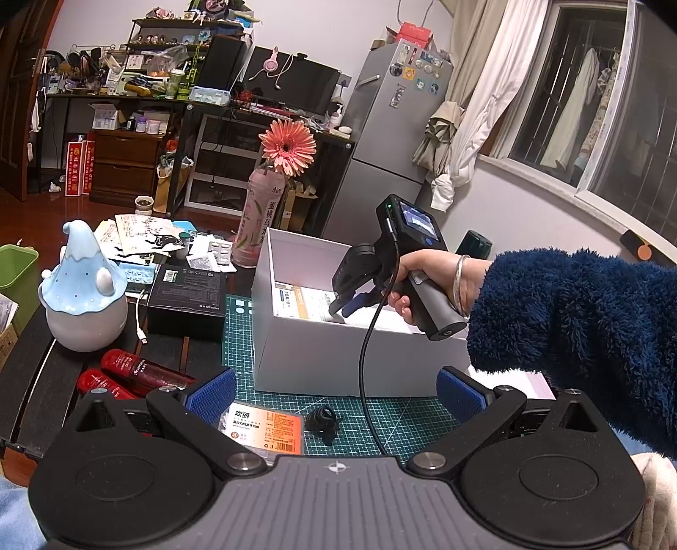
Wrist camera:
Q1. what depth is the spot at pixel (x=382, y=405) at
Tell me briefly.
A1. The depth of the spot at pixel (x=382, y=405) is 39.2 centimetres.

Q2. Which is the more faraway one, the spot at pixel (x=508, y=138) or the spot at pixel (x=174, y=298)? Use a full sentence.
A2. When the spot at pixel (x=508, y=138) and the spot at pixel (x=174, y=298) are compared by camera distance, the farther is the spot at pixel (x=508, y=138).

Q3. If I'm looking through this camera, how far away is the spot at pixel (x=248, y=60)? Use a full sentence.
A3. From where the picture was taken, the spot at pixel (x=248, y=60) is about 153.3 centimetres away.

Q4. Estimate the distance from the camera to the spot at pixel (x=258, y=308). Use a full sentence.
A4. The distance between the lens and the spot at pixel (x=258, y=308) is 39.1 centimetres.

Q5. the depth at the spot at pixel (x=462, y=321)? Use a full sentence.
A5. The estimated depth of the spot at pixel (x=462, y=321) from the camera is 29.6 centimetres.

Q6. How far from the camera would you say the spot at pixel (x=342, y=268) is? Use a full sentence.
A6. Measured from the camera, the spot at pixel (x=342, y=268) is 39.4 centimetres away.

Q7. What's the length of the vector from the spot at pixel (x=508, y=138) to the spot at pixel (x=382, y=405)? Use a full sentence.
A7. The spot at pixel (x=508, y=138) and the spot at pixel (x=382, y=405) sit about 178.1 centimetres from each other.

